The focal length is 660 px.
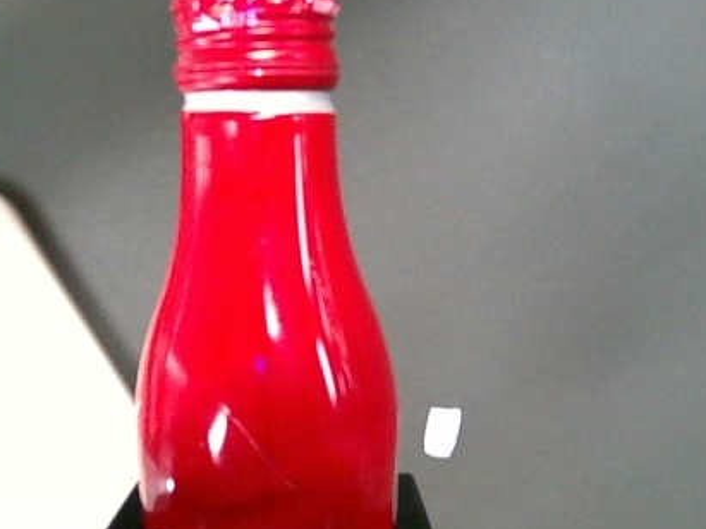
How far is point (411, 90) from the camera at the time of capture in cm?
35.5

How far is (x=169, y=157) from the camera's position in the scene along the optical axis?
360 mm

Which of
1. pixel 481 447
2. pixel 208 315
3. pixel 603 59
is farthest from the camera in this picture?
pixel 481 447

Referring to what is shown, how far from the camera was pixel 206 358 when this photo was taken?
105 millimetres

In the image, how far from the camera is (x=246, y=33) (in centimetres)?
9.9

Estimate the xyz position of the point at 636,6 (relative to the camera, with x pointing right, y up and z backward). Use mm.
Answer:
(145, 132, -350)

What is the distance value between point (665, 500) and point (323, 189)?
0.371 metres

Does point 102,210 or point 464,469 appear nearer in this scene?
point 102,210

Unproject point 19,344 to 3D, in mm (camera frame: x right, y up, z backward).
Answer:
(-195, -47, -374)

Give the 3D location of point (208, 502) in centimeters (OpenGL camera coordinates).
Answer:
(-2.4, -4.0, -10.8)

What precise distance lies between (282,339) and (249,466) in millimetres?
21

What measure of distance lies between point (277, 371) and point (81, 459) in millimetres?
334

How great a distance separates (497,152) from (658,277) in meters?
0.113

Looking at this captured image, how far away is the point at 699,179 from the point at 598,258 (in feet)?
0.216

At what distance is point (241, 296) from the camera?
10.4cm

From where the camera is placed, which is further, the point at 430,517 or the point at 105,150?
the point at 430,517

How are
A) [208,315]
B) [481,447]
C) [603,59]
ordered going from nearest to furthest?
1. [208,315]
2. [603,59]
3. [481,447]

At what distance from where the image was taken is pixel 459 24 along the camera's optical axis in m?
0.350

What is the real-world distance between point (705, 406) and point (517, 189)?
0.164m

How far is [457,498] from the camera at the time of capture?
1.284 feet

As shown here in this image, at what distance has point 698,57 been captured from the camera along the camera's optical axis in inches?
13.93

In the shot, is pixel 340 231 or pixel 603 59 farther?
pixel 603 59

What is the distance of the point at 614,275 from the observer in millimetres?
371
